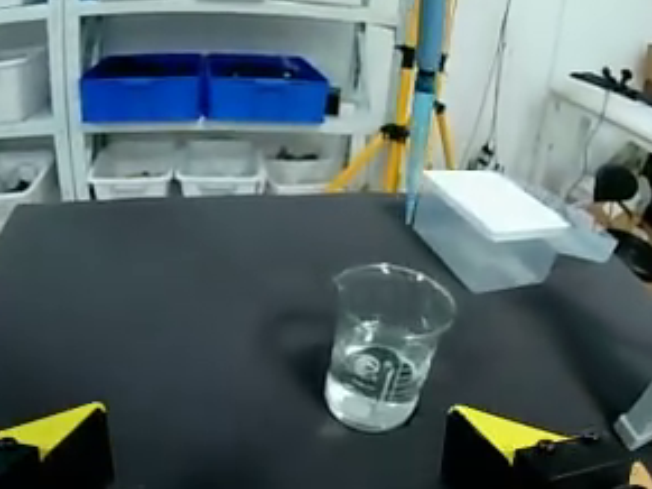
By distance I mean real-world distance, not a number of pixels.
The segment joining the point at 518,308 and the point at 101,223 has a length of 41.0 cm.
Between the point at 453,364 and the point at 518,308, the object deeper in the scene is the point at 518,308.
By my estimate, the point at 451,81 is 229.1 cm from the camera.
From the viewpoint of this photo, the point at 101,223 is 44.2 cm away.
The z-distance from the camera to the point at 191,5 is 133.5 cm.
